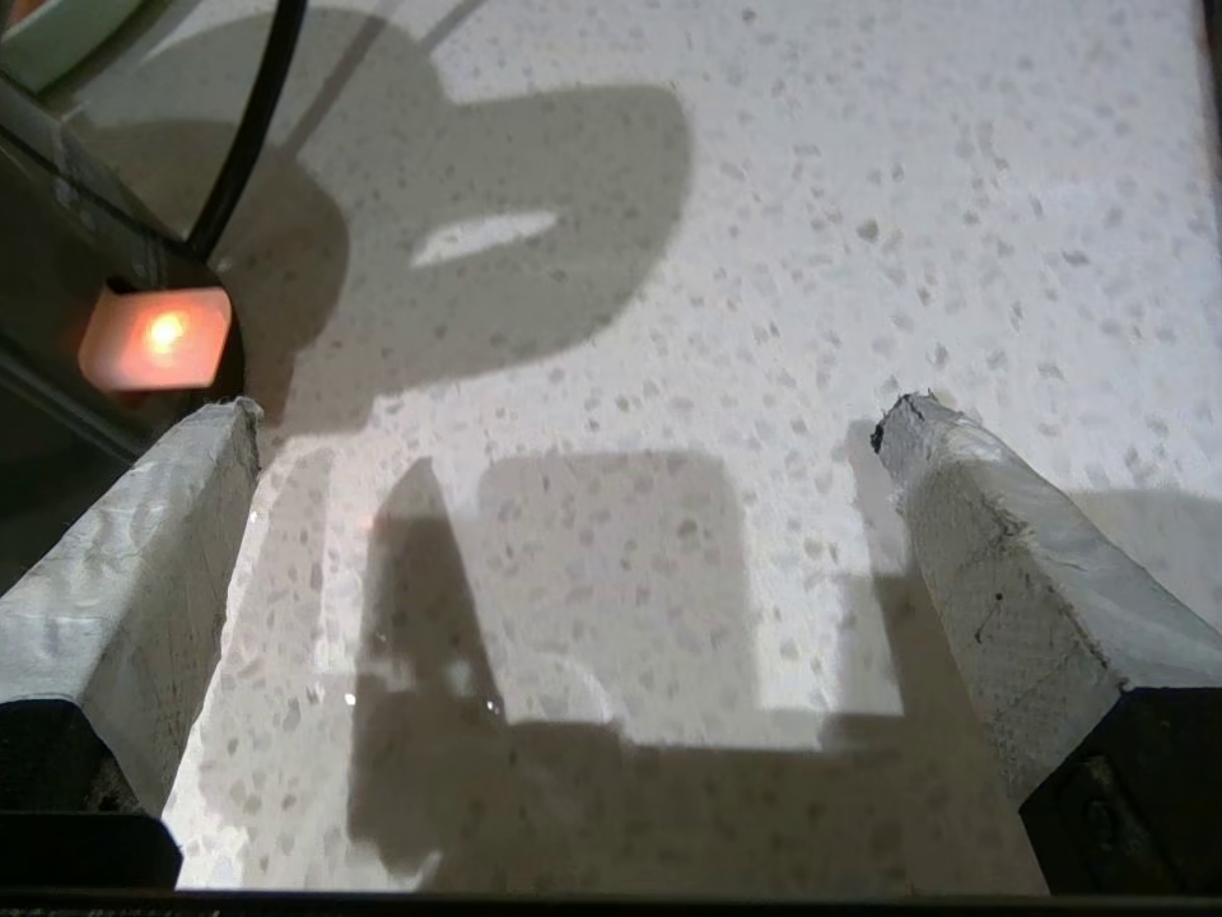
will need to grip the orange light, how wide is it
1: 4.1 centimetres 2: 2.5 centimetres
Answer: 2: 2.5 centimetres
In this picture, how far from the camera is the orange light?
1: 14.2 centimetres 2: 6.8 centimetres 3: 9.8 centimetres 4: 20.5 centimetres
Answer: 1: 14.2 centimetres
